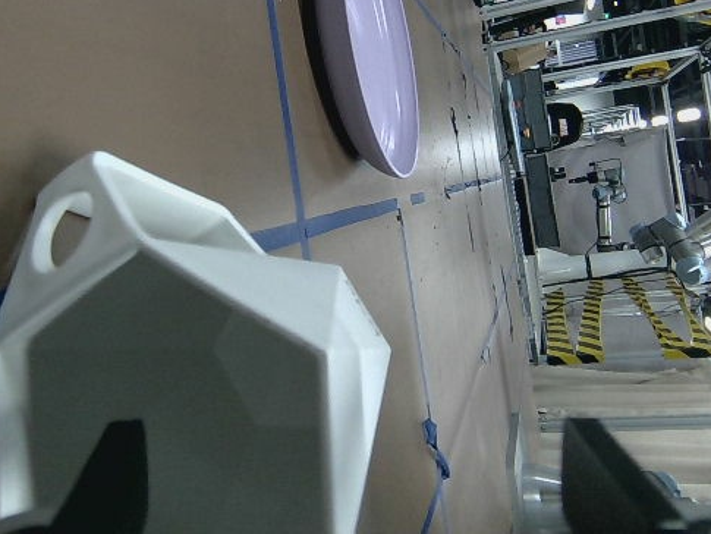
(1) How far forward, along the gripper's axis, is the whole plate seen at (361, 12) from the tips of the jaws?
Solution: 366 millimeters
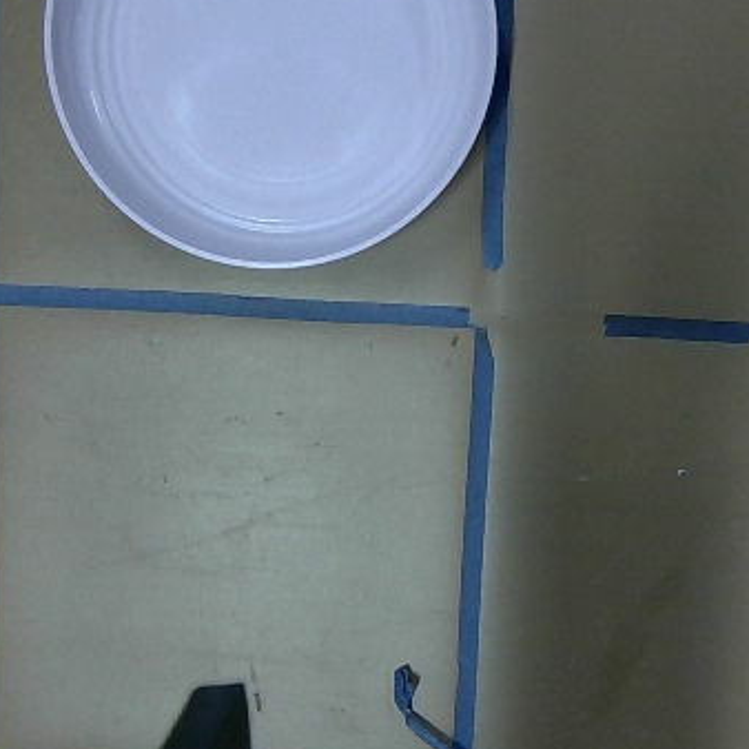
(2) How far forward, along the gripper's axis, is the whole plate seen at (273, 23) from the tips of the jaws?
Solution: 327 millimeters
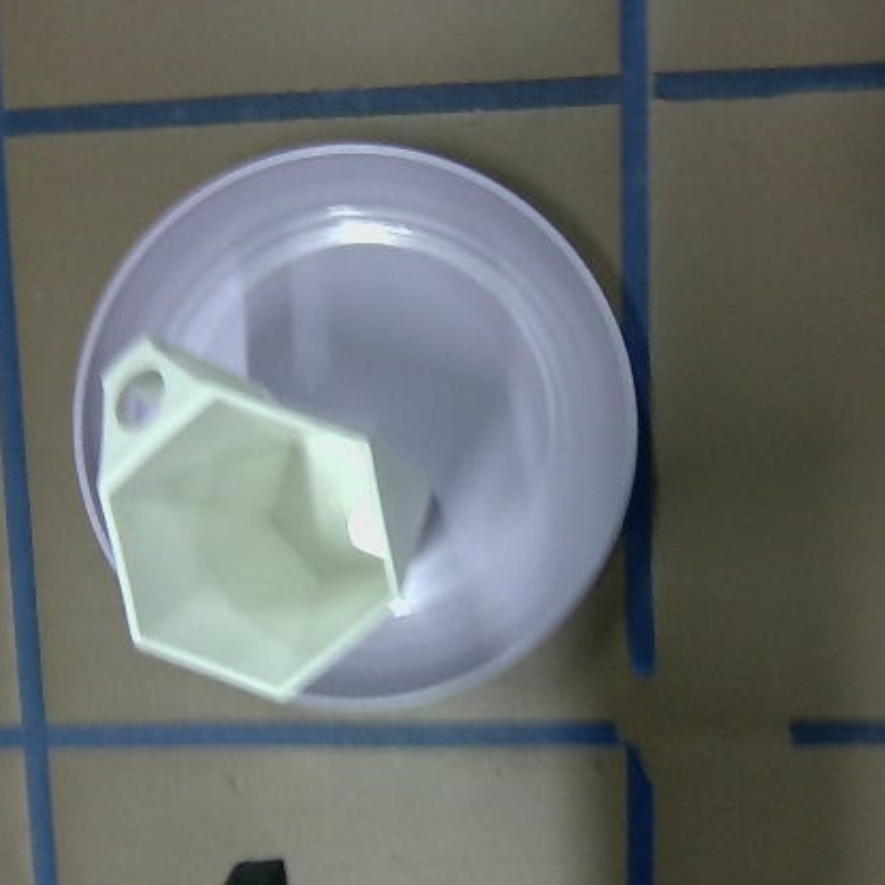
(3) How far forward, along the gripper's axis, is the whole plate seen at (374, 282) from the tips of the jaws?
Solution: 211 millimeters
